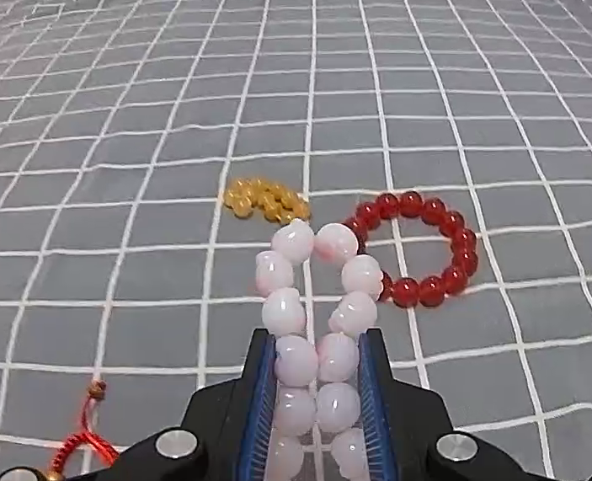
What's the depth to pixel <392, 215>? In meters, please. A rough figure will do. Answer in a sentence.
In this image, the depth of pixel <392, 215> is roughly 0.29 m.
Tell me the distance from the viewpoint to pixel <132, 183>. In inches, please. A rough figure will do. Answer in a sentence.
The camera sees pixel <132, 183> at a depth of 12 in.
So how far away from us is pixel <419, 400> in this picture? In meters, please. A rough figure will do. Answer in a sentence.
The z-distance from the camera to pixel <419, 400> is 0.09 m.
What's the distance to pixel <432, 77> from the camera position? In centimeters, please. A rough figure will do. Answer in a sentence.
The estimated depth of pixel <432, 77> from the camera is 39 cm.
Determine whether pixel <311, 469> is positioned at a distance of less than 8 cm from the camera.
no
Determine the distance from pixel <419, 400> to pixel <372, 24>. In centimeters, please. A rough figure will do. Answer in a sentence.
From pixel <419, 400> to pixel <372, 24> it is 45 cm.
